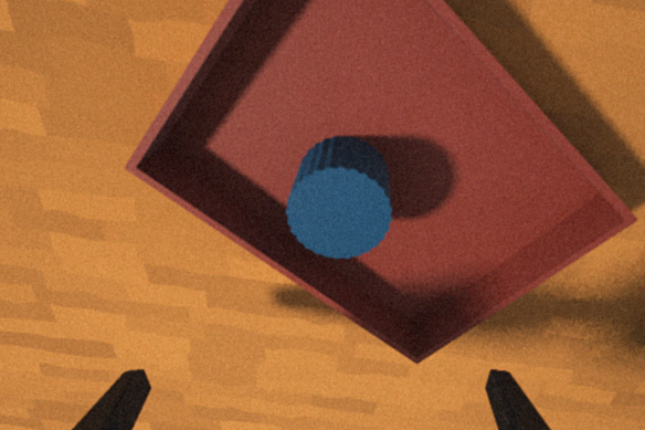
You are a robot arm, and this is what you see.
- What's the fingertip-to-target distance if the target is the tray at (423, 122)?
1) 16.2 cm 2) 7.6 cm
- 2
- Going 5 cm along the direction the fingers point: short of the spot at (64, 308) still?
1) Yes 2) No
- 2
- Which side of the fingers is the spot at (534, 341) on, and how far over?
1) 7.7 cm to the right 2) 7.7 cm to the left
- 1
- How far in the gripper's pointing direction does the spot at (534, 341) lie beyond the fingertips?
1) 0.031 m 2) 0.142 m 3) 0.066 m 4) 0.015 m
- 1
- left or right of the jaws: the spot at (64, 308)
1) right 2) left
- 2
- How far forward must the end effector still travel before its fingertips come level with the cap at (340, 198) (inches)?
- 0.4 in
